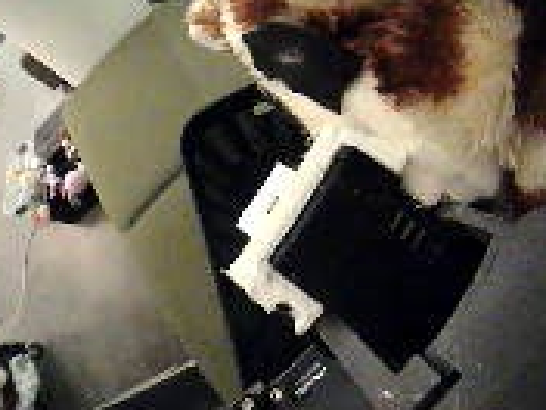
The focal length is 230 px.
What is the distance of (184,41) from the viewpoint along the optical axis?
1.641 feet

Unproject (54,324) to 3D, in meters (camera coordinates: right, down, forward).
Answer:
(-1.162, 0.696, 0.831)

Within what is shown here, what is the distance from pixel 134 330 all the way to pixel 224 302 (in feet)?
3.074

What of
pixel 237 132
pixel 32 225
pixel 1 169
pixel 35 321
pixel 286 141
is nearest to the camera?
pixel 237 132

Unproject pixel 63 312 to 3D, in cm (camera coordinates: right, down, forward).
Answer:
(-107.8, 60.0, 85.1)

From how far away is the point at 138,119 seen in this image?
0.460 meters

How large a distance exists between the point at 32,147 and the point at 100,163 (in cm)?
122.4

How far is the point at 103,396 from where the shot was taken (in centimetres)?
72.7

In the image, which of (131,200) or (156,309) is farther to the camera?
(156,309)

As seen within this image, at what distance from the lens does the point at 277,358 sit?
278 millimetres

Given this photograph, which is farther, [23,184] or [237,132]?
[23,184]

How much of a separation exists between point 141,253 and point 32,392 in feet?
3.567

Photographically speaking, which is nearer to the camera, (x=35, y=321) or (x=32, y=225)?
(x=35, y=321)

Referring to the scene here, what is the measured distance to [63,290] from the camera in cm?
88.4

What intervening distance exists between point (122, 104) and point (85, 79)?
0.282m

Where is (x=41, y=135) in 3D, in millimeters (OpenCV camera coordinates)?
(-1383, -462, 951)

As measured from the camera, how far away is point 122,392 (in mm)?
738

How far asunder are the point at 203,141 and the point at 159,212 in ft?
0.602

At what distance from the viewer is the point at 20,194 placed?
87.0 cm

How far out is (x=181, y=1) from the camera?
22.15 inches

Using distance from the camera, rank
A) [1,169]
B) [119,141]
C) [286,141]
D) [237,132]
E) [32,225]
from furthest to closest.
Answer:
[1,169], [32,225], [119,141], [286,141], [237,132]

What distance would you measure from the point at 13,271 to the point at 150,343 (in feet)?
4.257

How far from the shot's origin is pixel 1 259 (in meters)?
0.990
